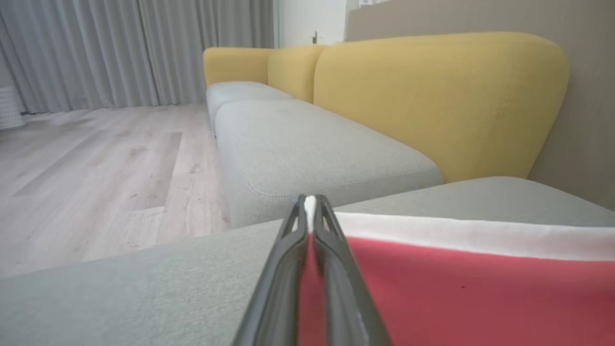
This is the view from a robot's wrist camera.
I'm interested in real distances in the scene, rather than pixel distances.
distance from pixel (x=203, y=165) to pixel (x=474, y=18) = 1.45 m
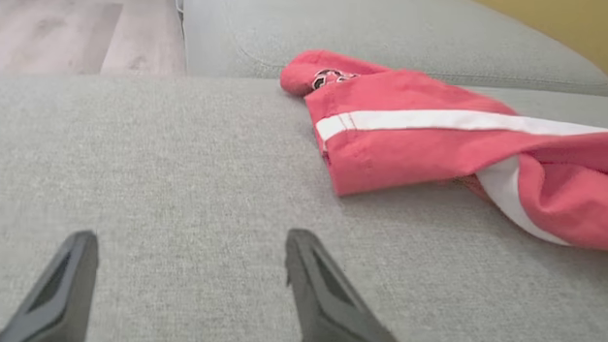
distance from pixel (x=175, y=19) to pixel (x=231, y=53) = 1.51 m
